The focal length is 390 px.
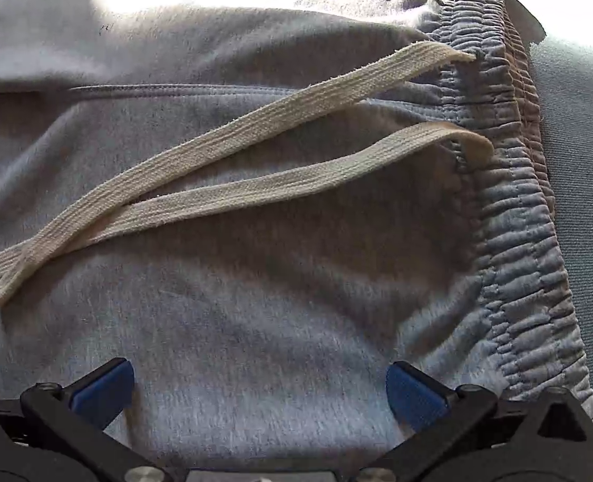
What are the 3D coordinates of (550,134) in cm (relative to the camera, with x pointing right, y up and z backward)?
(14.1, 6.1, -18.0)

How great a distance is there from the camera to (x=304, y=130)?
0.163 metres

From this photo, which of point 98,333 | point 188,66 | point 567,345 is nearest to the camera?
point 567,345

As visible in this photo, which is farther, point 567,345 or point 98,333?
point 98,333

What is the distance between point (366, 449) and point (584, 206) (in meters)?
0.163

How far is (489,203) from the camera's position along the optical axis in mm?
151

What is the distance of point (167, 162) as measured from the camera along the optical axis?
16.3 centimetres

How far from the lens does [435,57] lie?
0.149 metres

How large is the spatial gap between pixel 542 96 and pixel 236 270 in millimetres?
199

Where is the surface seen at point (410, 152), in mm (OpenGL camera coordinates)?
(44, 34, -146)

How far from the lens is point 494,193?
0.151m

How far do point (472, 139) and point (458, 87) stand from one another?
1.38 inches

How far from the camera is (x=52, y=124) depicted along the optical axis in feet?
0.578

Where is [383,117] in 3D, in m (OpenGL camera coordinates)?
(0.037, 0.052, -0.159)

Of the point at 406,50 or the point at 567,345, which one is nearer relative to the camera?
the point at 567,345

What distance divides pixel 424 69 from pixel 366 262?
0.280ft

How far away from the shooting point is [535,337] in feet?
0.430

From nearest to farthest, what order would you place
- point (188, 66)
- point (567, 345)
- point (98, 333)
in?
point (567, 345)
point (98, 333)
point (188, 66)

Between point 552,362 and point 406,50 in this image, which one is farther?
point 406,50

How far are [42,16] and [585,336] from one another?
0.394 m

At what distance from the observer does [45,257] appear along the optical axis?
150 millimetres

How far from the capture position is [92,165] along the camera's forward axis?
0.169m

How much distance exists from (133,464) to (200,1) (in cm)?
23.1
